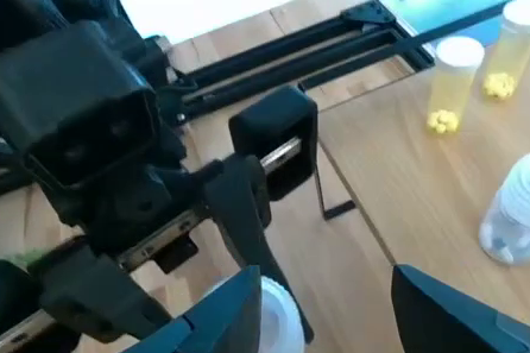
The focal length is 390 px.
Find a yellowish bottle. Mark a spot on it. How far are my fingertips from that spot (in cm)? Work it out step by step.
Where the fingertips would meet: at (333, 279), depth ≈ 10.9 cm
Yellowish bottle: at (459, 49), depth ≈ 22.1 cm
Forward = object depth − fingertip depth = 22.1 − 10.9 = 11.2 cm
Right of the fingertips ≈ 8.4 cm
Down from the fingertips ≈ -11.4 cm
Straight-line distance = √(forward² + right² + down²) = √(11.2² + 8.4² + (-11.4)²) = 18.1 cm
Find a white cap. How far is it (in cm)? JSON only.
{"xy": [524, 24], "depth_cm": 22.9}
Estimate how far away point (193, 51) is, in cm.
59.0
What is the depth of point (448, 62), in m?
0.219
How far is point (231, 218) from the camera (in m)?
0.164
